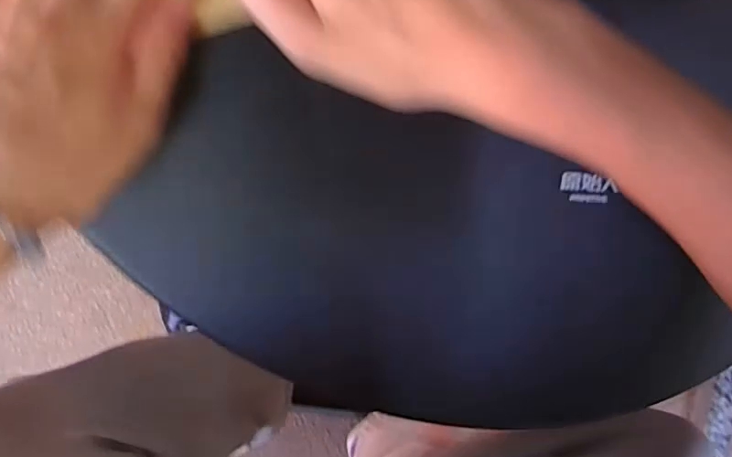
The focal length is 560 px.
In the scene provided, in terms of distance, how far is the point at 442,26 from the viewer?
185 millimetres

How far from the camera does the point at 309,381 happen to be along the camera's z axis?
0.285 m

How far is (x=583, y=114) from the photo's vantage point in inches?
7.43

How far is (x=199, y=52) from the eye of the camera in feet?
0.731

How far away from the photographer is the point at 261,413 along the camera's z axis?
62.1 centimetres
